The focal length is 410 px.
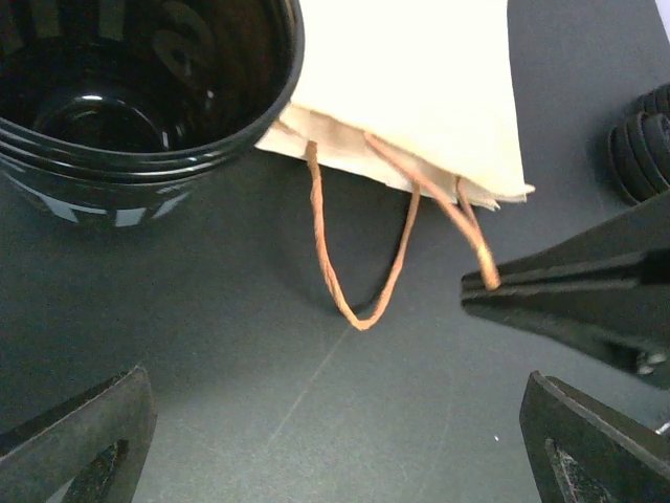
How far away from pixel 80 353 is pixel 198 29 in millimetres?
125

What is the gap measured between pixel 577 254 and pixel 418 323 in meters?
0.12

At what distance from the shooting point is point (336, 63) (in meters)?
0.22

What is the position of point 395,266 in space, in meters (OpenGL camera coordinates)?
(0.034, -0.007, -0.237)

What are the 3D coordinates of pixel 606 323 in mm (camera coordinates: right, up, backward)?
(80, -20, -120)

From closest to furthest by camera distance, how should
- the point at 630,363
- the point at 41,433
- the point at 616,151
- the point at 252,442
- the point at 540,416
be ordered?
the point at 41,433, the point at 540,416, the point at 630,363, the point at 252,442, the point at 616,151

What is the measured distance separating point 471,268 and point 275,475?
173 millimetres

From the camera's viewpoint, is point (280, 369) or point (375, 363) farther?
point (375, 363)

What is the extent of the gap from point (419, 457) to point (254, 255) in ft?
0.46

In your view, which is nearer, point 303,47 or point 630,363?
point 303,47

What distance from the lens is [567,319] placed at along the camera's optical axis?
0.423ft

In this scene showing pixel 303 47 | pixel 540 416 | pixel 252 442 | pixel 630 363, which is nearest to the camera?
pixel 540 416

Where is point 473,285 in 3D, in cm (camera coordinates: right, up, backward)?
(5.3, -1.2, -15.8)

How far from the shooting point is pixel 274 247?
0.20m

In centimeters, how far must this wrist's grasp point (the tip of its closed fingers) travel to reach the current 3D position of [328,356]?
11.3

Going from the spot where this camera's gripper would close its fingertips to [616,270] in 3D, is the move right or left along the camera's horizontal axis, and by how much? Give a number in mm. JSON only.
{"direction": "right", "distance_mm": 88}

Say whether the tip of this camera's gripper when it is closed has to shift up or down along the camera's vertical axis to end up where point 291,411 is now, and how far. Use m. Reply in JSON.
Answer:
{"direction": "down", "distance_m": 0.040}

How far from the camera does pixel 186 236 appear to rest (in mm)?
184

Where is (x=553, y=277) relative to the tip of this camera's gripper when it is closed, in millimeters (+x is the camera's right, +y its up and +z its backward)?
(73, 25, -42)

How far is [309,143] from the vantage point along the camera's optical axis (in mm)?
209

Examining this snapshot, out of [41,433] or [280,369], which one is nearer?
[41,433]

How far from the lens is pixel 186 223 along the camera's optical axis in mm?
185

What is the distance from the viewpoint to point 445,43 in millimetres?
267

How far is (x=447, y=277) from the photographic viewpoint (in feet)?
0.85

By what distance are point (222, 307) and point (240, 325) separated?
1.2 cm

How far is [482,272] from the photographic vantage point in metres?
0.16
